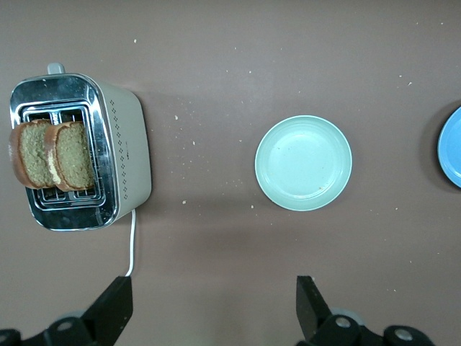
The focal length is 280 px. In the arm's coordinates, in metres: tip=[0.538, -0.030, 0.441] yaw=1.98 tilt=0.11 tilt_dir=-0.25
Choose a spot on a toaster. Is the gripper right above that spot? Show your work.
Toaster: pixel (60, 96)
Spot straight below the gripper: (242, 168)
Offset right in the image ≈ -0.269 m
Offset up in the image ≈ 0.137 m
Image right, in the arm's axes = (cos(yaw), sin(yaw)) = (cos(1.98), sin(1.98)) = (-0.398, 0.917)
Image up, in the arm's axes = (-sin(yaw), cos(yaw)) = (-0.917, -0.398)
Move = offset right × image right + offset up × image up = -0.269 × (-0.398, 0.917) + 0.137 × (-0.917, -0.398) = (-0.019, -0.301) m
New position = tip + move = (0.538, -0.030) + (-0.019, -0.301) = (0.519, -0.331) m
Length of the move = √((-0.019)² + (-0.301)²) = 0.302 m
Lined up (within 0.02 m)? 0.302 ≥ 0.02, so no
